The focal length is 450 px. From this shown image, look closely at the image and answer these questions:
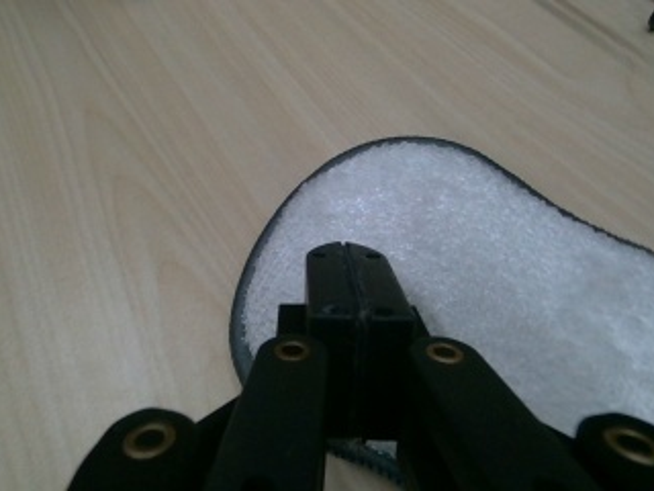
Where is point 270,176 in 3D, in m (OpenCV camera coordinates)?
(-0.020, -0.024, 0.158)

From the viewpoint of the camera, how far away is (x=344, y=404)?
78mm

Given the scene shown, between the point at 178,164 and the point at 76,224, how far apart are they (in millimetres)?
42

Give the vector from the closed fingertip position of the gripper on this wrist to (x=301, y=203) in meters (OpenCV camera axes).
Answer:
(-0.010, -0.021, 0.039)

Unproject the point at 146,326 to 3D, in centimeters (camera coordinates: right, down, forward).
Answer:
(-5.6, 2.5, 13.4)

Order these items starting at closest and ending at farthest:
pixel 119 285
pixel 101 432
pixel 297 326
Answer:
pixel 297 326
pixel 101 432
pixel 119 285

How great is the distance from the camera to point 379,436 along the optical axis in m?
0.08

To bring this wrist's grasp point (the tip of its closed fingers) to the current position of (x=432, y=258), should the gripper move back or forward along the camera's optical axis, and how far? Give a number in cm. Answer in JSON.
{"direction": "forward", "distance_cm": 2.7}

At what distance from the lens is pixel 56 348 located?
132 millimetres

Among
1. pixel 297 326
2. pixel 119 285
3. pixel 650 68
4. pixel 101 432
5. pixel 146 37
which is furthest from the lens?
pixel 146 37

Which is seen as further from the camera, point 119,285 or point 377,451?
point 119,285

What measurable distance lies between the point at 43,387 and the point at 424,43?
0.18 m

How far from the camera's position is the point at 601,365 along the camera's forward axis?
0.12 m

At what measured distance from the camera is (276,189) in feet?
0.51

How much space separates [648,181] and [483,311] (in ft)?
0.24

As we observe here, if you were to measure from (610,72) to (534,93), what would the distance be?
0.03m

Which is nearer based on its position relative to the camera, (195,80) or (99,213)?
(99,213)

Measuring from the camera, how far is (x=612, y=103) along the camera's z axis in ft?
0.54

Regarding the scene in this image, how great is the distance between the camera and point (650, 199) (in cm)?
14.5

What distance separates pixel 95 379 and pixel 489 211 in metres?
0.13

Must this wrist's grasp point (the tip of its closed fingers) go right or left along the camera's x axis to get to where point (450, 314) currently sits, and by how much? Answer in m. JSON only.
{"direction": "right", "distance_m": 0.034}

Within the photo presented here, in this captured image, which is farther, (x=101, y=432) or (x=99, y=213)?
(x=99, y=213)

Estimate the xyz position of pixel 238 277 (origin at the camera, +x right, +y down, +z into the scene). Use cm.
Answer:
(-2.8, 1.0, 14.1)

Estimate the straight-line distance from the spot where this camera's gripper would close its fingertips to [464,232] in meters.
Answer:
0.05

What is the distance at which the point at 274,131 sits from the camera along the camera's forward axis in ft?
0.55

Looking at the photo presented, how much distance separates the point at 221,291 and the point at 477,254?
3.14 inches

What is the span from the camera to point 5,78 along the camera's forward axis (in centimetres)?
19.1
